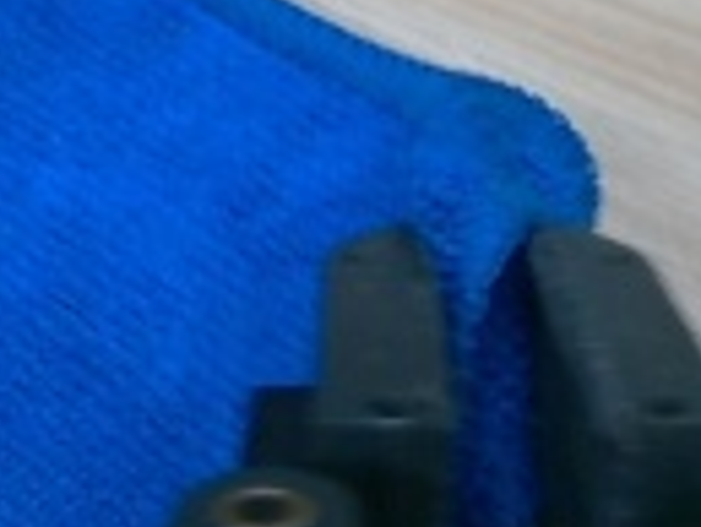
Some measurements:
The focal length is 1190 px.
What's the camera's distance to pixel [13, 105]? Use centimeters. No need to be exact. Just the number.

13

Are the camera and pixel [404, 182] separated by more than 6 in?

no

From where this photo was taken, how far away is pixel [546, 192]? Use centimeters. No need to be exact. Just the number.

11

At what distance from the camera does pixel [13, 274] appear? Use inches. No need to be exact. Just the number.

5

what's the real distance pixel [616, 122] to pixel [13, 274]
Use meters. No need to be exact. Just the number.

0.07

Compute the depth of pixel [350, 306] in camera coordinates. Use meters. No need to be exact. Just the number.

0.09

